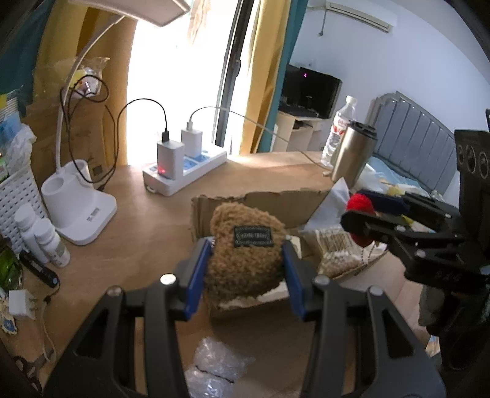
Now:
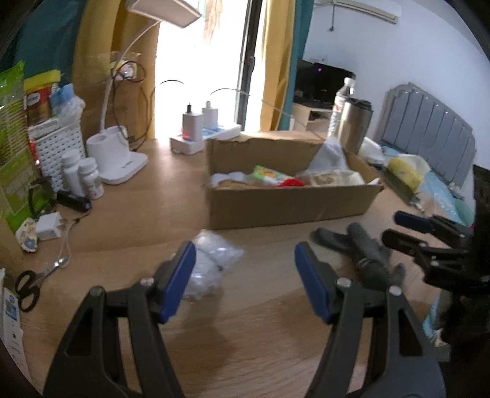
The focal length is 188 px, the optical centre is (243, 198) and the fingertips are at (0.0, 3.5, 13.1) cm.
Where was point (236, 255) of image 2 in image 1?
[244, 367]
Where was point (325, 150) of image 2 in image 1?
[332, 197]
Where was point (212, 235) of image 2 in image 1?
[216, 346]
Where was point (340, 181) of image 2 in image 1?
[353, 247]
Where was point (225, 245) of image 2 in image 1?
[232, 359]
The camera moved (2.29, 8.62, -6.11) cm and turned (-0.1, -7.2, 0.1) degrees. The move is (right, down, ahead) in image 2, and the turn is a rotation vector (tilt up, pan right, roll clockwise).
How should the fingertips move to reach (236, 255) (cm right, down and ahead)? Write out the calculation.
In image 1: (244, 367)
Lens distortion: too large to triangulate
Depth ≈ 17.2 cm
Right of the camera ≈ -0.6 cm
Down from the camera ≈ 5.4 cm
Offset = (right, down, depth) - fingertips = (-0.6, 5.4, 17.2) - (0.0, 3.5, 13.1) = (-0.6, 1.9, 4.1) cm
Between the fingers? no
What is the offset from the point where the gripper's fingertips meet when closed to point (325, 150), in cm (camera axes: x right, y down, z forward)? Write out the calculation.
In image 1: (332, 197)
Lens distortion: too large to triangulate
Depth ≈ 31.5 cm
Right of the camera ≈ 15.1 cm
Down from the camera ≈ -8.9 cm
Offset = (right, down, depth) - fingertips = (15.1, -8.9, 31.5) - (0.0, 3.5, 13.1) = (15.1, -12.4, 18.4) cm
Between the fingers? no
